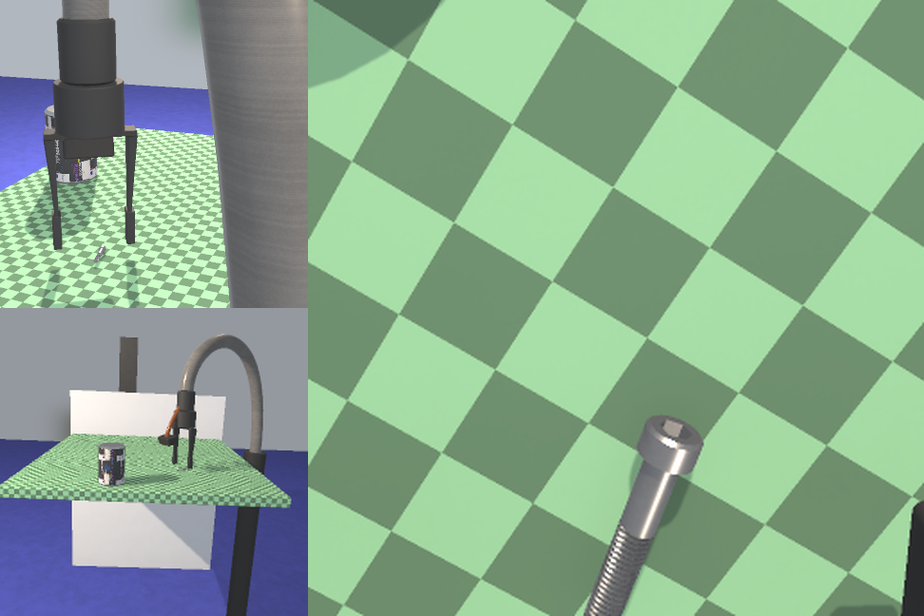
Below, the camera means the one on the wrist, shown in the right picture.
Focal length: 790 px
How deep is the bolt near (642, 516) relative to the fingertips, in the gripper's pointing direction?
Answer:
~1.0 centimeters.
